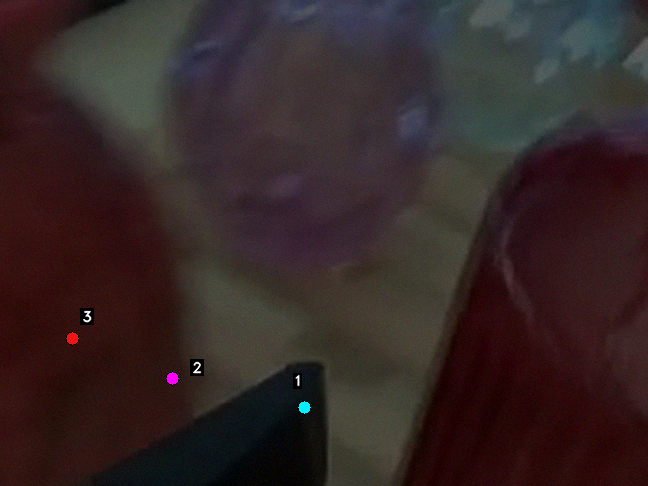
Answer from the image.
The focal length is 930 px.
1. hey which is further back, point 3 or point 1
point 3
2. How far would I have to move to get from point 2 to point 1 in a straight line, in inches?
around 1.9 inches
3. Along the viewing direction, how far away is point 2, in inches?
around 5.6 inches
